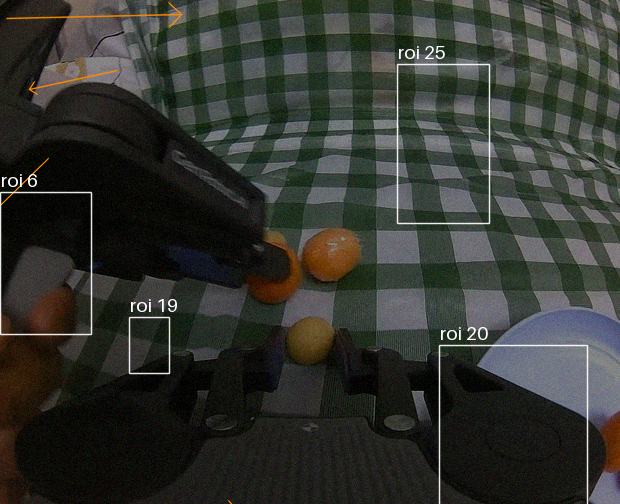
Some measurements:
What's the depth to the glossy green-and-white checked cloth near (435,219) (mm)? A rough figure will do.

Approx. 240 mm.

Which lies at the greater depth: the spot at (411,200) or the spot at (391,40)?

The spot at (391,40).

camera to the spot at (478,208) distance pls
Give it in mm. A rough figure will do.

Approx. 244 mm.

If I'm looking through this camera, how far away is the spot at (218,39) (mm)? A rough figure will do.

Approx. 349 mm.

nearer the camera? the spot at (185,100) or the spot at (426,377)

The spot at (426,377).

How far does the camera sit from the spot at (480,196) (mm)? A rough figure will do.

Approx. 256 mm.

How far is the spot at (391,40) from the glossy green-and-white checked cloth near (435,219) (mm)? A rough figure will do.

Approx. 281 mm.

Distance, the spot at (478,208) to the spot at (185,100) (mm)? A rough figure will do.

Approx. 435 mm.

